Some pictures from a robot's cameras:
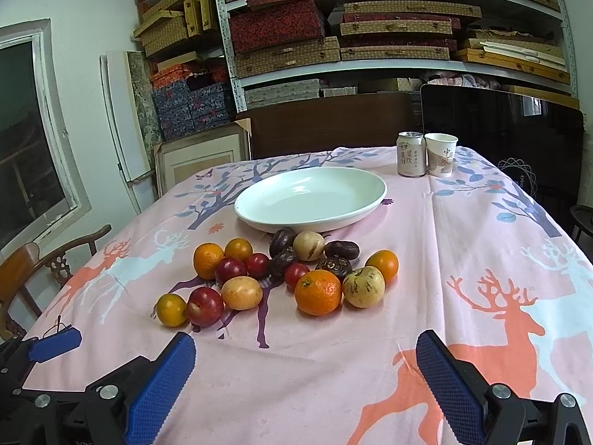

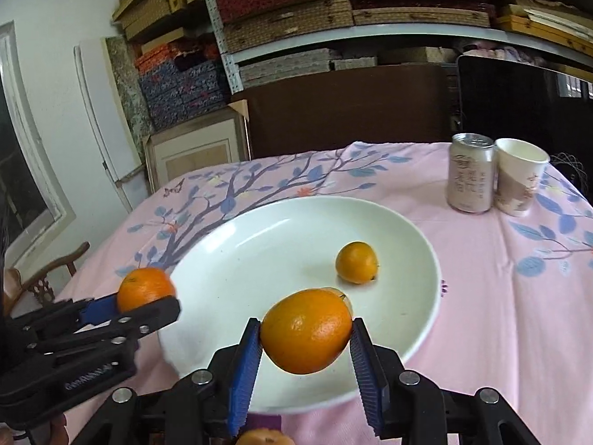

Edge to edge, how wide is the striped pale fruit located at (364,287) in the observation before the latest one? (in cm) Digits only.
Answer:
4.2
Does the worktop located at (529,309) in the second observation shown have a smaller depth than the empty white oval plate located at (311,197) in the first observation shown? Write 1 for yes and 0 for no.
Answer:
1
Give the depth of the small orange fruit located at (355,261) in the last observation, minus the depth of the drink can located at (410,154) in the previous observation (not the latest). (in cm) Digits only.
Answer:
-28.0
